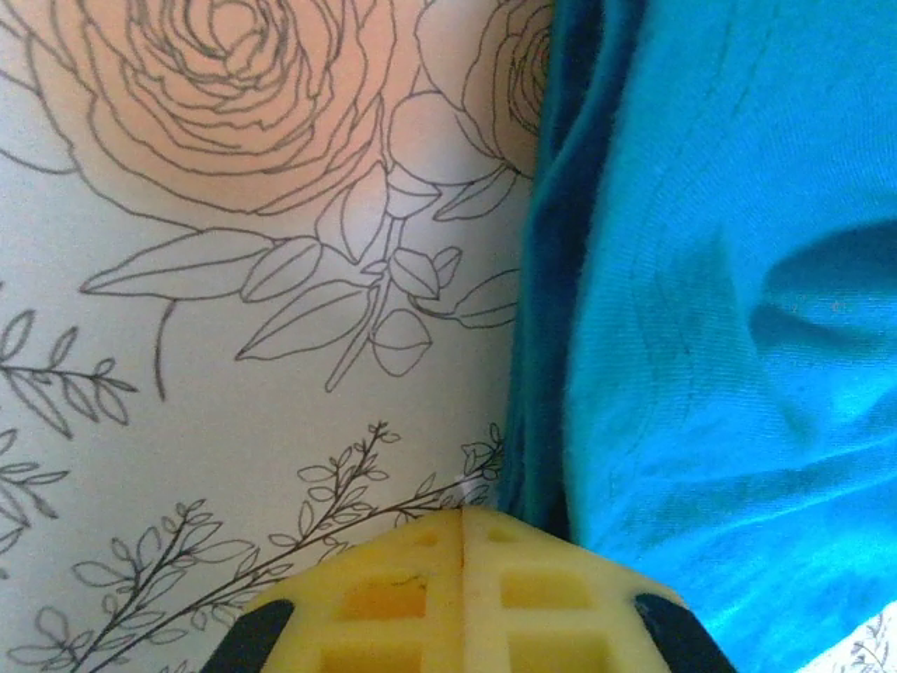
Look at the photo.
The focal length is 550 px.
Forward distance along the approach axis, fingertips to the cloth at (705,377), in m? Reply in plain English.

Ignoring sideways offset, the cloth at (705,377) is ahead of the fingertips along the gripper's pointing direction by 0.007 m.

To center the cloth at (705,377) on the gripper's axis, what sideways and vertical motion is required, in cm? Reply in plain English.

The sideways and vertical offset from the gripper's axis to the cloth at (705,377) is 3.9 cm right and 2.7 cm up.

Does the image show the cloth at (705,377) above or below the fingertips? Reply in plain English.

In the image, the cloth at (705,377) is above the fingertips.

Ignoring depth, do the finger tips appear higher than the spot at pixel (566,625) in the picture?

Yes.

